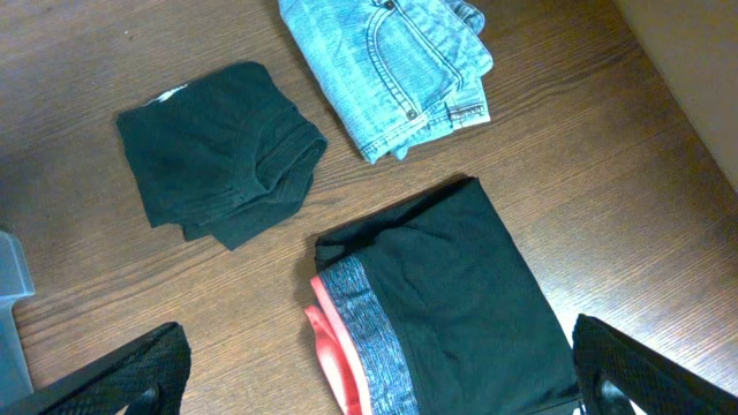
(1) is the black garment near 224,145 left or right of the blue garment near 398,57 in this picture?
Solution: left
(2) Which direction on screen, down or up, brings the black garment near 224,145 to the blue garment near 398,57?
Solution: up
